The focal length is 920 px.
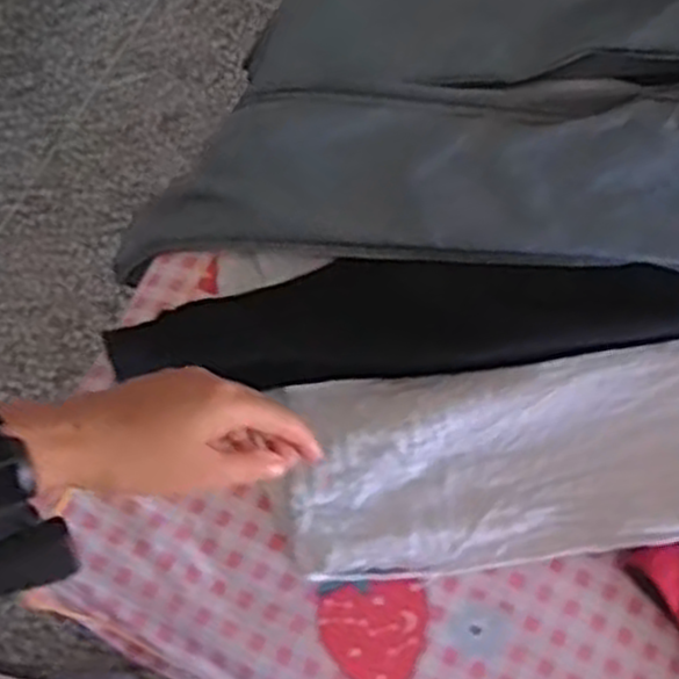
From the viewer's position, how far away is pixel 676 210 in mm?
890

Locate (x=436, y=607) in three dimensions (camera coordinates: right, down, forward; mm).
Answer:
(93, 252, 860)

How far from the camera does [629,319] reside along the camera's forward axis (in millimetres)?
882

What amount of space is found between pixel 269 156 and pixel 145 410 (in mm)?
560

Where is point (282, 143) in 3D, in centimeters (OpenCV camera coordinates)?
(-5.9, -21.0, 98.7)

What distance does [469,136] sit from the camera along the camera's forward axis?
3.113 feet

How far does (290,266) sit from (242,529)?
10.88 inches

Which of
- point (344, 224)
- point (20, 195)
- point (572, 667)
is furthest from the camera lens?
point (20, 195)

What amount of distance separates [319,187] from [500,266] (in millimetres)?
216

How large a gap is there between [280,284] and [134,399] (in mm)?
494

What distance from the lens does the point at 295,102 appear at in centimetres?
98.9

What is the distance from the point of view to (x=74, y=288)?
1.52m

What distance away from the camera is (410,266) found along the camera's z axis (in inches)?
36.35

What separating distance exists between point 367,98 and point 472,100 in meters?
0.11

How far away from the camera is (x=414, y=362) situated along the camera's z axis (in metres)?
0.91

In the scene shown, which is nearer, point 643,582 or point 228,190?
point 643,582

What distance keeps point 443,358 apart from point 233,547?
10.76 inches

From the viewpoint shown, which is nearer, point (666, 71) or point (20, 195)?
point (666, 71)

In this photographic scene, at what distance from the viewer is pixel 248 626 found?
87.5 centimetres

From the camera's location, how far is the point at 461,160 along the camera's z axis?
937mm

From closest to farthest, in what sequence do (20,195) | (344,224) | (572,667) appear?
1. (572,667)
2. (344,224)
3. (20,195)

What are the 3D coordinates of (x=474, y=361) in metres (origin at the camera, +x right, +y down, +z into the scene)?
(0.134, 0.022, 0.897)
